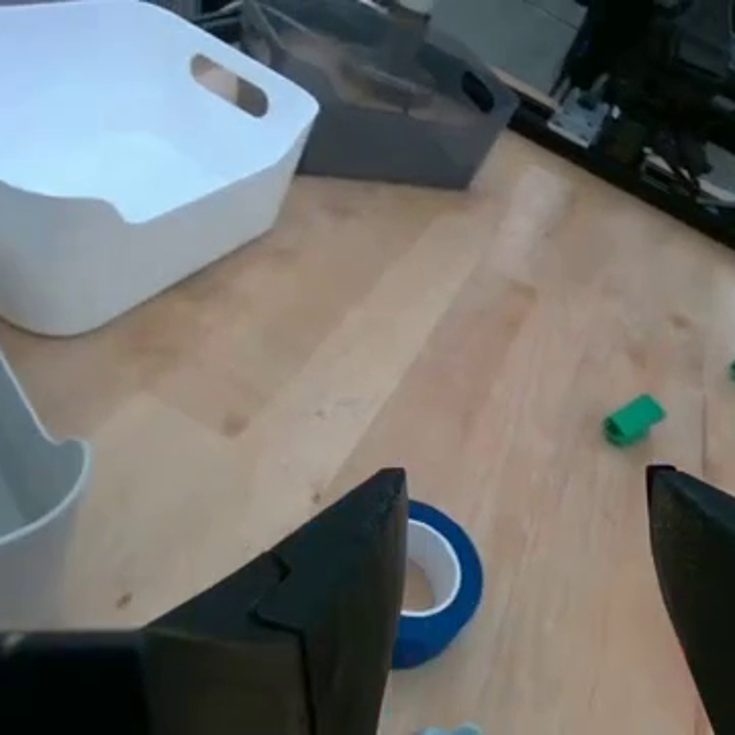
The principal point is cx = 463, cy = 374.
Prompt: What is the position of the blue tape roll in centimeters, measured from the camera along the axes x right, y down, z forward?
Response: (-1.1, 9.1, 23.9)

